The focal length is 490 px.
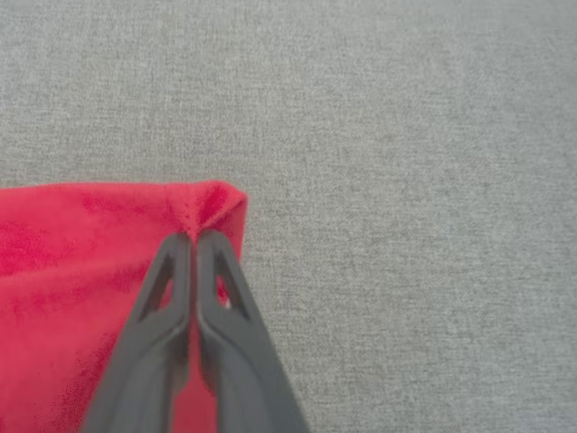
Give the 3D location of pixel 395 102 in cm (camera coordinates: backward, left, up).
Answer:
(-22.9, -4.7, 5.1)

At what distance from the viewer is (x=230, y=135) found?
0.200 m

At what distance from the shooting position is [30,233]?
15.7cm

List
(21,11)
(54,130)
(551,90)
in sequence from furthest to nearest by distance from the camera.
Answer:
(551,90) > (21,11) > (54,130)

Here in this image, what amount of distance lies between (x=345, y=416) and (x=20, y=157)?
0.490 feet

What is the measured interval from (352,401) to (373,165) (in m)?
0.094

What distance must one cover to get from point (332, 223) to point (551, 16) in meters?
0.200

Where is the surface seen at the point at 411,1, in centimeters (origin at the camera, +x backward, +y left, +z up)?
(-27.3, -6.4, 11.3)

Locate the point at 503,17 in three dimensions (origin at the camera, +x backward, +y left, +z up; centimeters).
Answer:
(-28.2, -11.3, 10.6)

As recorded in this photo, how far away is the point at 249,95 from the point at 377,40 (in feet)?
0.252

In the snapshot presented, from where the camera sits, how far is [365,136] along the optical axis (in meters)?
0.215

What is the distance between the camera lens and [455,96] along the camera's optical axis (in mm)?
239

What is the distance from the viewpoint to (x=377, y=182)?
20.4 centimetres

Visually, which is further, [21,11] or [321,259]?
[21,11]

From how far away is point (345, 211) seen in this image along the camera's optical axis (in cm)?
19.3

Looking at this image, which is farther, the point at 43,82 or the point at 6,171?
the point at 43,82

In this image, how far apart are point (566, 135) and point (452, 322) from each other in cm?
11.7

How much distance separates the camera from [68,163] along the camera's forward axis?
0.584 feet

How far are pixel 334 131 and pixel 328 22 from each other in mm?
71

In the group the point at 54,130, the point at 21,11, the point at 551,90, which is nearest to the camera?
the point at 54,130

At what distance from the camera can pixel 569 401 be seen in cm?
18.0

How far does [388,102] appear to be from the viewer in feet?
0.748

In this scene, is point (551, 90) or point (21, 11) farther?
point (551, 90)
